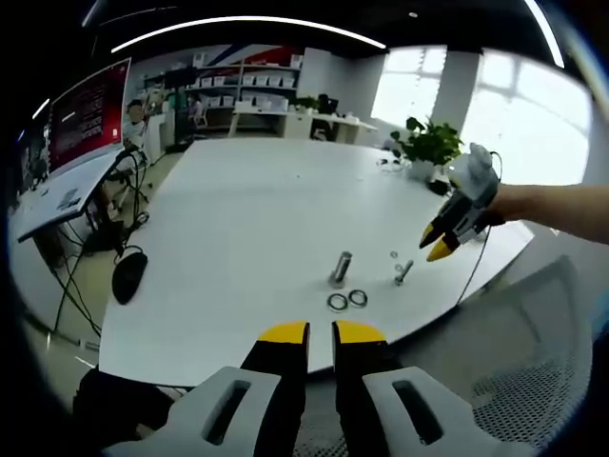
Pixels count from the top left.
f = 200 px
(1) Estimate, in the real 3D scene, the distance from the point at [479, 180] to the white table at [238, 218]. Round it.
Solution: Roughly 48 centimetres.
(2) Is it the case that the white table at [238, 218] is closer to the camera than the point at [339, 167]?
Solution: Yes.
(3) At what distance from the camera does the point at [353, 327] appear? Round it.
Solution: Roughly 10 centimetres.
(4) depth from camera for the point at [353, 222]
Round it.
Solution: Roughly 52 centimetres.
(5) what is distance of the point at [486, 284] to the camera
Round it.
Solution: Roughly 41 centimetres.
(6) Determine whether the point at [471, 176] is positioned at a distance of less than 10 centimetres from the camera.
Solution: No.
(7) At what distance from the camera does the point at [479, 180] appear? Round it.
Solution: Roughly 21 centimetres.
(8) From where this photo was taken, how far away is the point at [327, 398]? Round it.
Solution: Roughly 20 centimetres.
